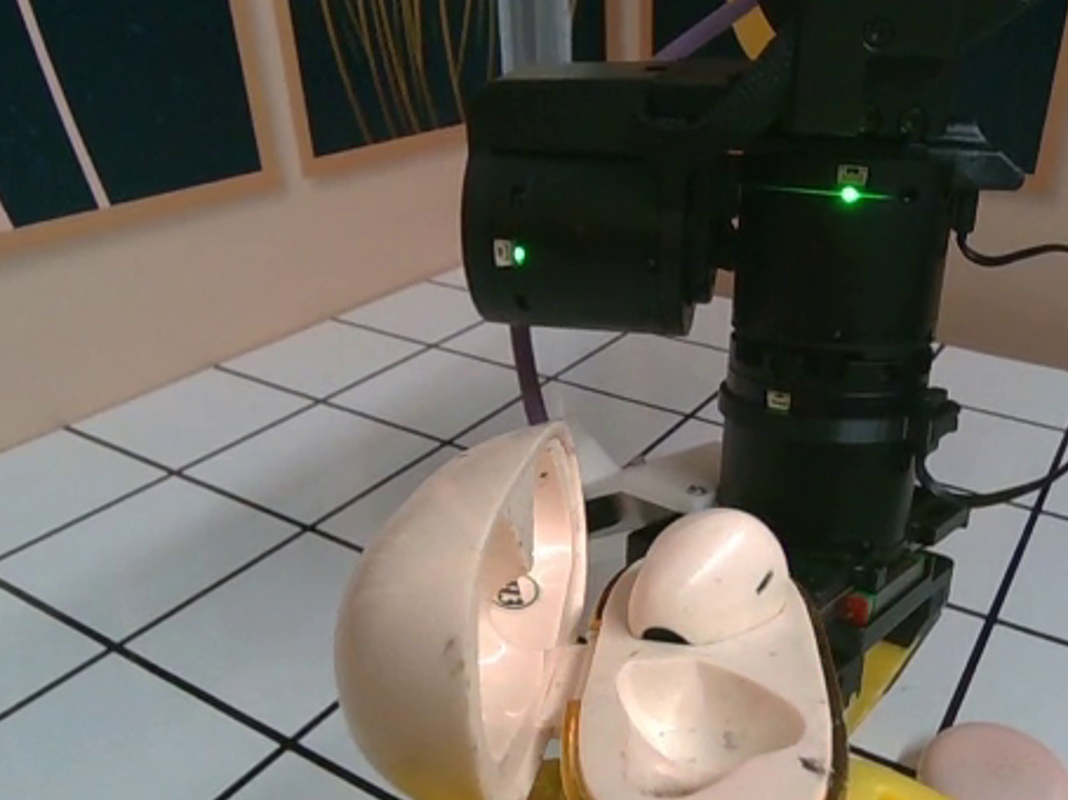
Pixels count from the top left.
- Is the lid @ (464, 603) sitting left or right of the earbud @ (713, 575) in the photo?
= left
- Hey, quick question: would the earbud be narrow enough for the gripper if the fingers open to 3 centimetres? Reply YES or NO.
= YES
